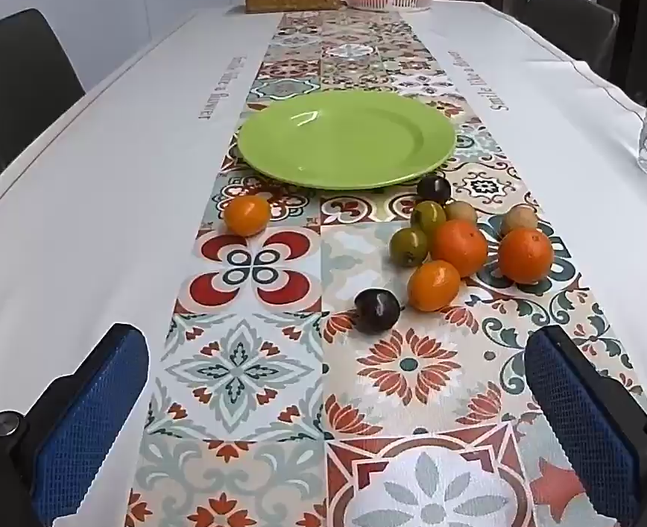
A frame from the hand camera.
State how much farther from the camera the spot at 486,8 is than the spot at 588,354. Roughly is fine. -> About 84cm
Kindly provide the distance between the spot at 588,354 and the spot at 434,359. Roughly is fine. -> About 10cm
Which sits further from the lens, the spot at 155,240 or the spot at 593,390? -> The spot at 155,240
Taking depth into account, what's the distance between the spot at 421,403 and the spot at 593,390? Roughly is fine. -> About 17cm
